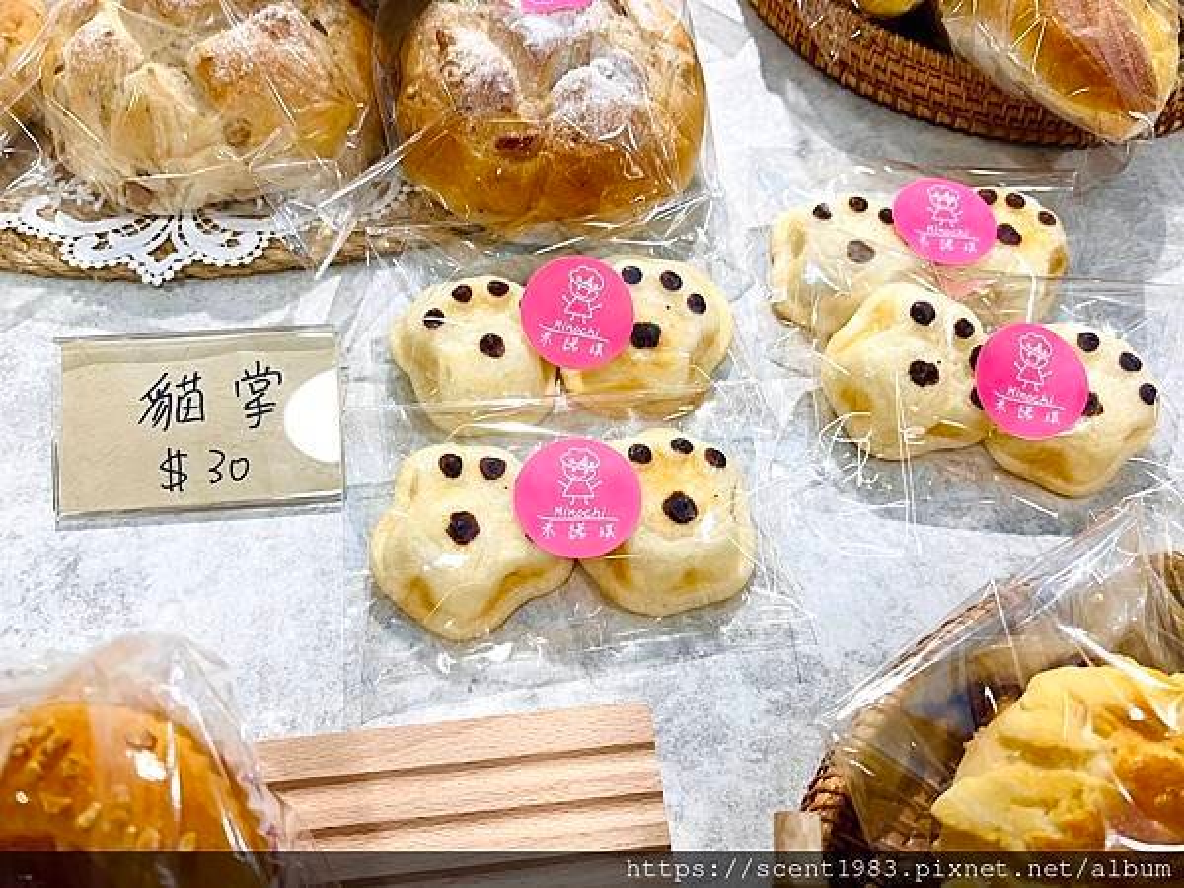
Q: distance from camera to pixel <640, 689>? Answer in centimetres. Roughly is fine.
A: 63
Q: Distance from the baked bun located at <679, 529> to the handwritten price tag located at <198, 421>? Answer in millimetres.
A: 161
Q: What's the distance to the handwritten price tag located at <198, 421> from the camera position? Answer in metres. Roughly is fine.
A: 0.65
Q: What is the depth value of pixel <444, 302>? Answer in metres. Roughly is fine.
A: 0.68
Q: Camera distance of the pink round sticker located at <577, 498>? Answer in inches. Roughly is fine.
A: 25
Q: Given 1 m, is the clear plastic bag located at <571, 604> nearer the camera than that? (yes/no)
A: yes
